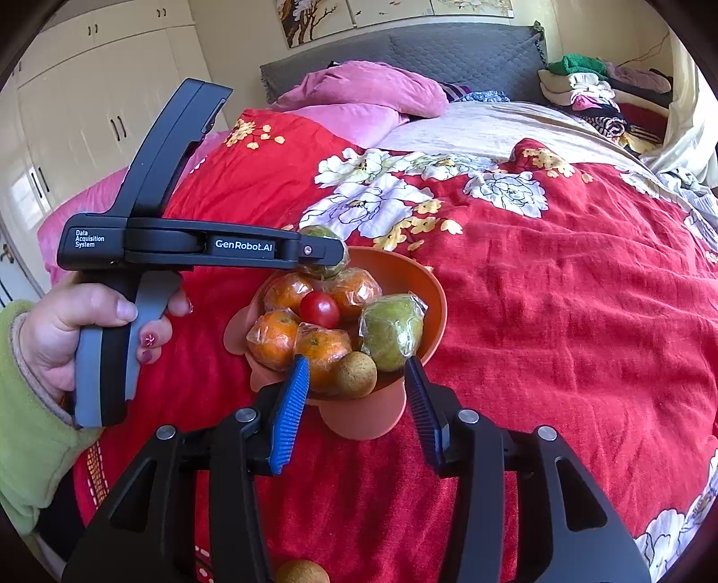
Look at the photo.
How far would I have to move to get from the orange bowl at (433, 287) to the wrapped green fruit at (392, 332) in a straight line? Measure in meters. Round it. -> roughly 0.05 meters
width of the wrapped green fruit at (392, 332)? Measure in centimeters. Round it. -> About 4 centimeters across.
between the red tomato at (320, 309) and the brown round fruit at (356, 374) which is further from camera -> Farther: the red tomato
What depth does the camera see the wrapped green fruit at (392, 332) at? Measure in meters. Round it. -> Looks like 0.15 meters.
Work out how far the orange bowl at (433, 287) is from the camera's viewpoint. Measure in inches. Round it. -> The camera is 7 inches from the orange bowl at (433, 287).
